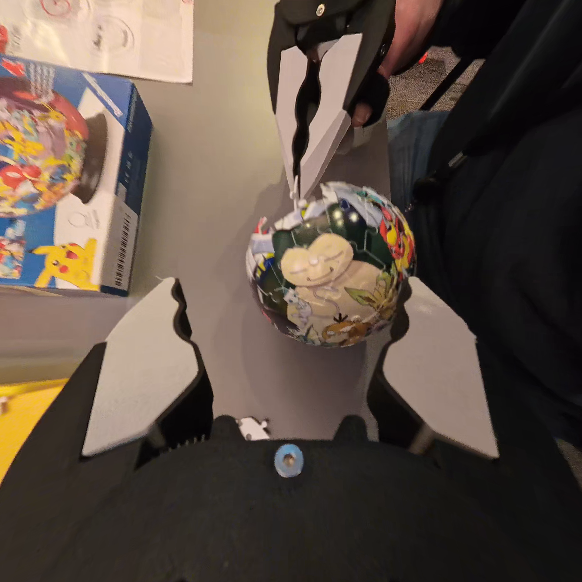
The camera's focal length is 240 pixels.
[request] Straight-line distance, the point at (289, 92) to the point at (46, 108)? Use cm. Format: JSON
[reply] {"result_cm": 20.2}
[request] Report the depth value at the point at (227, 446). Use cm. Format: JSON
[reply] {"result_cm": 5.1}
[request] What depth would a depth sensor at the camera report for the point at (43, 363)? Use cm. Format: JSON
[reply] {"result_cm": 22.1}
